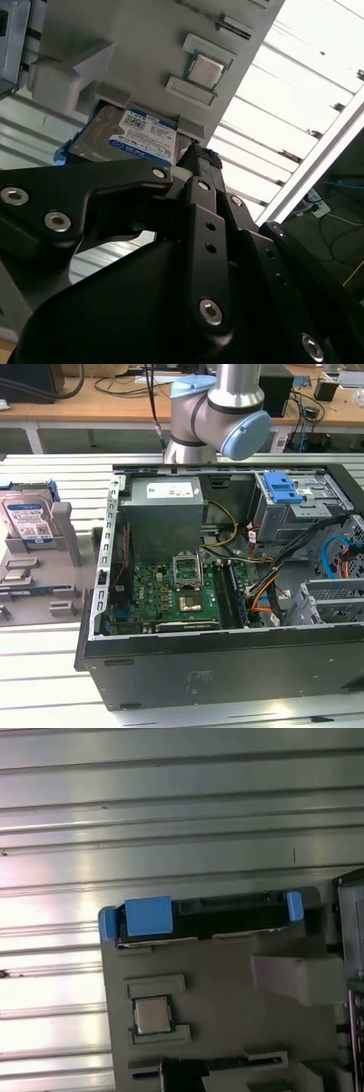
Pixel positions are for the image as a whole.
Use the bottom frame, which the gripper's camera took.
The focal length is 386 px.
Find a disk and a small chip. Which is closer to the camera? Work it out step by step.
Disk: at (203, 913), depth ≈ 22.4 cm
Small chip: at (151, 1015), depth ≈ 35.7 cm
Compare the depths: 22.4 < 35.7
Answer: disk
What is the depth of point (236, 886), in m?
0.381
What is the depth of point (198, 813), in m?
0.383
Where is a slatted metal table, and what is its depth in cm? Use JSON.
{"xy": [140, 808], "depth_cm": 38.2}
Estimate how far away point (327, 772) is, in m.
0.387
